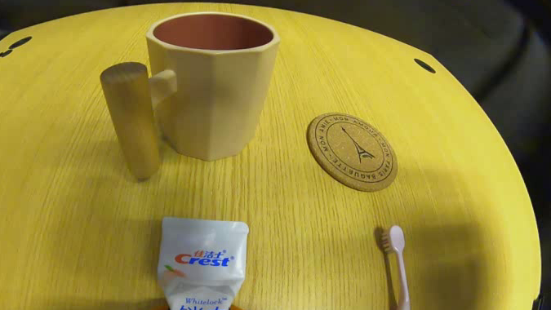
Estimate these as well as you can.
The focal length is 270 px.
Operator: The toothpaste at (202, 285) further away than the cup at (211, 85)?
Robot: No.
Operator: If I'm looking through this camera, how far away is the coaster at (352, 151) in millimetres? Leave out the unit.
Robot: 243
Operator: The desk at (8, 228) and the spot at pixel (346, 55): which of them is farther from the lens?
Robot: spot at pixel (346, 55)
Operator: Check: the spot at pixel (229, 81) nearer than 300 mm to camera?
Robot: Yes.
